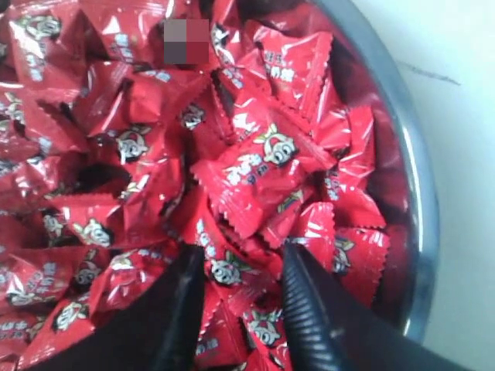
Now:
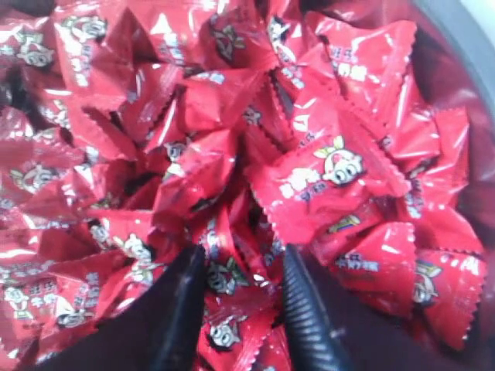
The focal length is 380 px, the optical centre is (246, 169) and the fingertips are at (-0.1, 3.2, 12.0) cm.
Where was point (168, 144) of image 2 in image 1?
[118, 137]
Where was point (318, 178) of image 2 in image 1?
[260, 160]
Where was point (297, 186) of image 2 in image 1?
[243, 171]
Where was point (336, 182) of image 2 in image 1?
[275, 163]
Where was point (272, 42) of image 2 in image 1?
[214, 45]
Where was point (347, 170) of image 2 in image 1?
[283, 150]
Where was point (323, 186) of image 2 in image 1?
[265, 168]
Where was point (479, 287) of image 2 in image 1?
[383, 257]
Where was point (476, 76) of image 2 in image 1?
[377, 80]
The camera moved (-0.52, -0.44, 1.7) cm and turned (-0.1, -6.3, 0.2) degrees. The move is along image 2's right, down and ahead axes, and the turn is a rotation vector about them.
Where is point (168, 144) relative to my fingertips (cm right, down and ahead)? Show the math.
Same point in image 1: (118, 137)
Lens distortion: small
With the camera's turn undone = (118, 137) rotated by (0.1, 6.3, -0.2) degrees = (163, 138)
Shift in y = 138 - 144 = -6 px, too small to triangulate
Depth ≈ 13.8 cm
Right of the camera = (x - centre x) × depth / focal length = (168 - 246) × 13.8 / 380 = -2.8 cm
Down from the camera = (y - centre y) × depth / focal length = (144 - 169) × 13.8 / 380 = -0.9 cm
From the fingertips = (right, down, depth) - fingertips = (-2.8, -0.9, 13.8) - (-0.1, 3.2, 12.0) = (-2.7, -4.1, 1.8) cm
Between the fingers? no
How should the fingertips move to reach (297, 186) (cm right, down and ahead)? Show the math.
Same point in image 1: (243, 171)
Lens distortion: small
With the camera's turn undone = (243, 171) rotated by (0.1, 6.3, -0.2) degrees = (285, 170)
Shift in y = 170 - 186 = -16 px
Pixels from centre = 170 - 169 = 1 px
Depth = (focal length × move down - pixels from centre × move ahead) / shift = (380 × (-0.44) - 1 × 1.7) / (-16) = (-167.2 - 1.7) / (-16) = -168.9 / (-16) = 10.6 cm
Right of the camera = (x - centre x) × depth / focal length = (297 - 246) × 10.6 / 380 = 1.4 cm
Down from the camera = (y - centre y) × depth / focal length = (186 - 169) × 10.6 / 380 = 0.5 cm
From the fingertips = (right, down, depth) - fingertips = (1.4, 0.5, 10.6) - (-0.1, 3.2, 12.0) = (1.5, -2.7, -1.4) cm
Between the fingers? no
